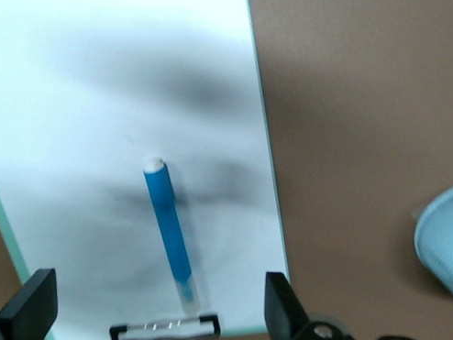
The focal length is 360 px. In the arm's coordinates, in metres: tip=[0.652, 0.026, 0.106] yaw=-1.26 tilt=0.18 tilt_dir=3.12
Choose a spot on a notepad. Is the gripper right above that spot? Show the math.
Notepad: at (86, 66)
Where the gripper would land: (179, 190)
Offset right in the image ≈ -0.062 m
Offset up in the image ≈ 0.090 m
Image right, in the arm's axes = (cos(yaw), sin(yaw)) = (cos(-1.26), sin(-1.26)) = (0.306, -0.952)
Image up, in the arm's axes = (-sin(yaw), cos(yaw)) = (0.952, 0.306)
Move = offset right × image right + offset up × image up = -0.062 × (0.306, -0.952) + 0.090 × (0.952, 0.306) = (0.067, 0.087) m
Goal = tip + move = (0.652, 0.026) + (0.067, 0.087) = (0.719, 0.113) m
Length of the move = √(0.067² + 0.087²) = 0.110 m
Lined up (within 0.02 m)? 0.110 ≥ 0.02, so no
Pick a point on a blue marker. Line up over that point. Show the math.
Blue marker: at (158, 179)
Where the gripper would land: (179, 190)
Offset right in the image ≈ -0.015 m
Offset up in the image ≈ 0.013 m
Image right, in the arm's axes = (cos(yaw), sin(yaw)) = (cos(-1.26), sin(-1.26)) = (0.306, -0.952)
Image up, in the arm's axes = (-sin(yaw), cos(yaw)) = (0.952, 0.306)
Move = offset right × image right + offset up × image up = -0.015 × (0.306, -0.952) + 0.013 × (0.952, 0.306) = (0.008, 0.018) m
Goal = tip + move = (0.652, 0.026) + (0.008, 0.018) = (0.660, 0.044) m
Length of the move = √(0.008² + 0.018²) = 0.01970 m
Lined up to begin with (within 0.02 m)? 0.01970 < 0.02, so yes
